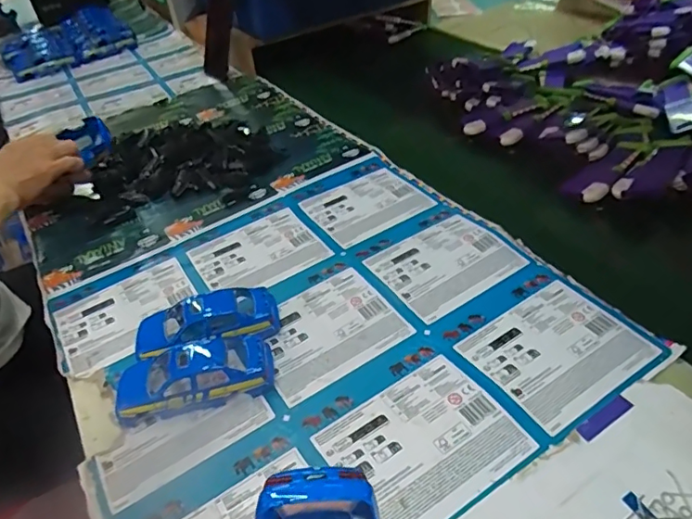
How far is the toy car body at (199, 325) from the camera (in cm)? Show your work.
Endpoints: (136, 333), (278, 310)
Real size: about 13.4 cm
Size in pixels = sqrt((278 - 136)^2 + (333 - 310)^2) = 144 px
Focal length: about 510 px
Depth = focal length * real size / size in pixels = 510 * 13.4 / 144 = 47.5 cm
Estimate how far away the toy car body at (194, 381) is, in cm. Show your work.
Endpoints: (116, 395), (273, 357)
Real size: about 13.7 cm
Size in pixels = sqrt((273 - 116)^2 + (395 - 357)^2) = 162 px
Depth = focal length * real size / size in pixels = 510 * 13.7 / 162 = 43.1 cm
